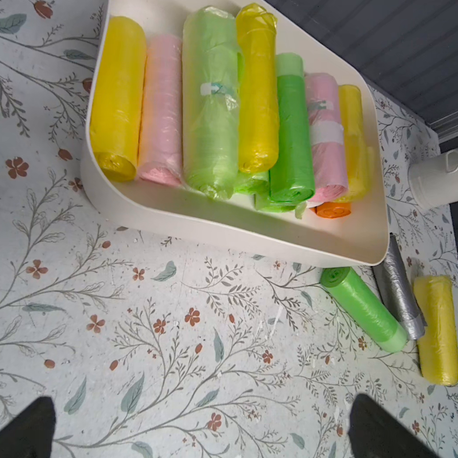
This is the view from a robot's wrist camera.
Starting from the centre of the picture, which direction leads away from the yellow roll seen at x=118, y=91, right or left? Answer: right
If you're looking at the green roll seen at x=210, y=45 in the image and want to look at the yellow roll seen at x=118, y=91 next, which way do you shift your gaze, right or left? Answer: left
